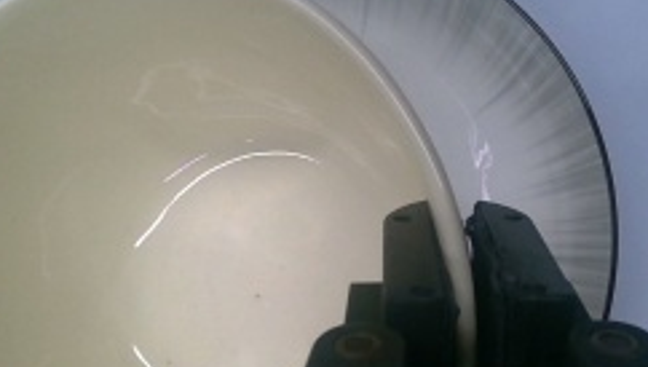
Find the grey-rimmed white saucer and give the pixel.
520,76
Let me know whether the cream bowl at 129,253 is farther from the camera than 10 centimetres.
yes
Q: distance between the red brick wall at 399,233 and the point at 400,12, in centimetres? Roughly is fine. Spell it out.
no red brick wall in view
How far off is the point at 49,1 from whoever took this picture, in centimetres? Roughly is fine. Spell it out.
nine centimetres
